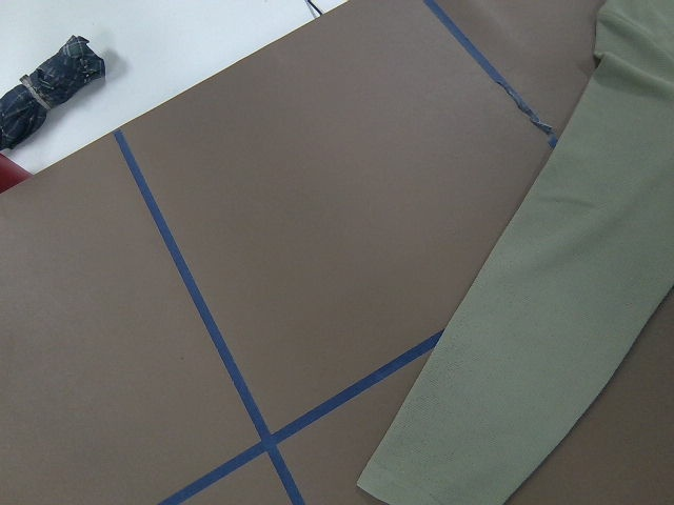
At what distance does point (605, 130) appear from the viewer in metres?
0.511

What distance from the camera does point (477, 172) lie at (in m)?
0.513

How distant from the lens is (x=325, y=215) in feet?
1.695

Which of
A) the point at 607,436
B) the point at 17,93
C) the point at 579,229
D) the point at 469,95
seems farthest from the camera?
the point at 17,93

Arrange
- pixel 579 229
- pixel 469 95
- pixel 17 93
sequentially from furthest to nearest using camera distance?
pixel 17 93
pixel 469 95
pixel 579 229

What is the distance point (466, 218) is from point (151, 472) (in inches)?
15.37

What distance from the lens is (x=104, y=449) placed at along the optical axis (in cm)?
46.7

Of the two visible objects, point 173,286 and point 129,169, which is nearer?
point 173,286

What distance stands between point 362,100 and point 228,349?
0.310 meters

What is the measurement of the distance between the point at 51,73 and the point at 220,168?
349 mm

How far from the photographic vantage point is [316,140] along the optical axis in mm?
546

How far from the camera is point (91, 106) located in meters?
0.717

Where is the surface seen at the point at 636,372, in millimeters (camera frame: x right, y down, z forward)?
(267, 105, 436)

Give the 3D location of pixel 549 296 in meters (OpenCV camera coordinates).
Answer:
(0.201, 0.039, 0.465)

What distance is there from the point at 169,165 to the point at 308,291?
8.77 inches

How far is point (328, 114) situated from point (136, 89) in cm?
33.8

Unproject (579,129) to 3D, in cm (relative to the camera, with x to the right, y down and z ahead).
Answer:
(25.5, -13.2, 51.4)

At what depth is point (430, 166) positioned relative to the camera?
0.521 meters

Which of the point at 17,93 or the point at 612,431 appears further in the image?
the point at 17,93

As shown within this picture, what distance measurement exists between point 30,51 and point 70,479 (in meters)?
0.657

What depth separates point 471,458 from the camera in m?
0.428

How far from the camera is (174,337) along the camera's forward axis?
1.621 feet

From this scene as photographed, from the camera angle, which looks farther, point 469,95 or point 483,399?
point 469,95
